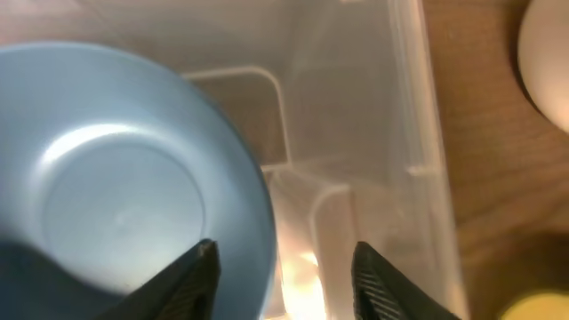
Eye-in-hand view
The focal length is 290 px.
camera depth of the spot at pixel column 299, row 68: 20.2 cm
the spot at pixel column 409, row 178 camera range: 21.1 cm
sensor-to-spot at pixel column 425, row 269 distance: 21.1 cm
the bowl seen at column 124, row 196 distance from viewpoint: 18.0 cm
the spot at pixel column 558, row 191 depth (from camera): 22.6 cm
